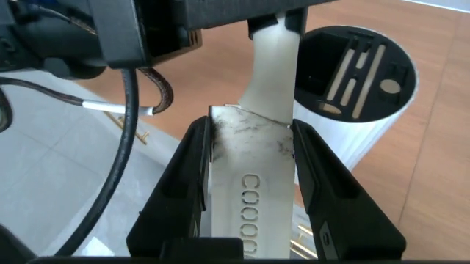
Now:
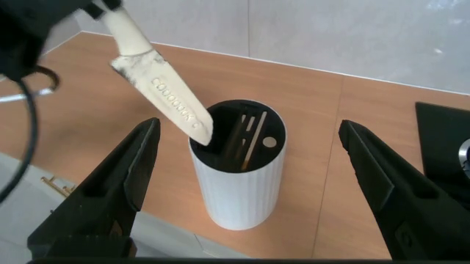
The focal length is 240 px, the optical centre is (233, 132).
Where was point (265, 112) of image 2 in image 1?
[383, 46]
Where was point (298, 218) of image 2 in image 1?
[382, 183]
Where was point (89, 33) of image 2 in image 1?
out of view
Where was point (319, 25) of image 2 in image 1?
out of view
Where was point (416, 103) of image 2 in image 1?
out of view
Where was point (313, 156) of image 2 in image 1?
[407, 114]
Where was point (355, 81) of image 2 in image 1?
out of view
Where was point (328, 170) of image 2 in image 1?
[426, 133]
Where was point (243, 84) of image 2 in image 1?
[320, 18]
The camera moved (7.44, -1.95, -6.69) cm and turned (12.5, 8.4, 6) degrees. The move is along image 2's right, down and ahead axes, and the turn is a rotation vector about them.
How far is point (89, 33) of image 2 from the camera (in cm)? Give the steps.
In image 1: out of view, so can't triangulate
Estimated depth ≈ 98.3 cm
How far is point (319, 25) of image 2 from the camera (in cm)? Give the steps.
In image 1: out of view, so can't triangulate
Estimated depth ≈ 65.2 cm
